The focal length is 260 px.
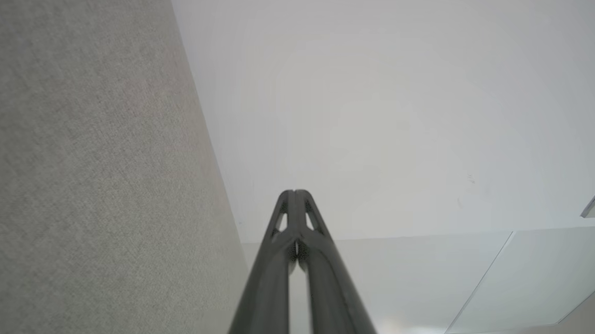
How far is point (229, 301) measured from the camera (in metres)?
0.400

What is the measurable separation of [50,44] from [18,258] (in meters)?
0.118

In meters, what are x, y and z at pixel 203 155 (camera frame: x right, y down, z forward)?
(-0.126, -0.016, 0.336)

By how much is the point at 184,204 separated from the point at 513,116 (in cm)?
59.0

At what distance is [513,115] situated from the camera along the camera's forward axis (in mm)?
471

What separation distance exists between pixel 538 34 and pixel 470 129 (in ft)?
0.613

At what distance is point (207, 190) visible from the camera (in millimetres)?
337

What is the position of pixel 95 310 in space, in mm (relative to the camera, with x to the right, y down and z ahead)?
(-132, 95, 161)

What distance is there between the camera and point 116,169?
183 millimetres

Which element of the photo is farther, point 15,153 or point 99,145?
point 99,145

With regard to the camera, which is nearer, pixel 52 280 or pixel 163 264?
pixel 52 280

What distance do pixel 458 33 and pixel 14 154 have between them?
0.530 meters

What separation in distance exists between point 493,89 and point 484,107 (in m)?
0.037

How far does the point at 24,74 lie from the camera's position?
121 millimetres

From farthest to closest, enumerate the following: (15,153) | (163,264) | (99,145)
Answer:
(163,264), (99,145), (15,153)

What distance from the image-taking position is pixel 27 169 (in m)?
0.123

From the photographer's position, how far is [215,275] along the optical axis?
35.1 cm

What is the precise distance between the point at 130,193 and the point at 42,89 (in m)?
0.091

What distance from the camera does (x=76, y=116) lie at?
5.96 inches

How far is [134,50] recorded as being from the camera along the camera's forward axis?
0.207 m

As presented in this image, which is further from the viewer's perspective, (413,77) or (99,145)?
(413,77)

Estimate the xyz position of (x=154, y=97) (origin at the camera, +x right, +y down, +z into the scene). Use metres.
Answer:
(-0.135, -0.066, 0.233)

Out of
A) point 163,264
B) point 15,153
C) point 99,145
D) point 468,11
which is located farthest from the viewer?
point 468,11
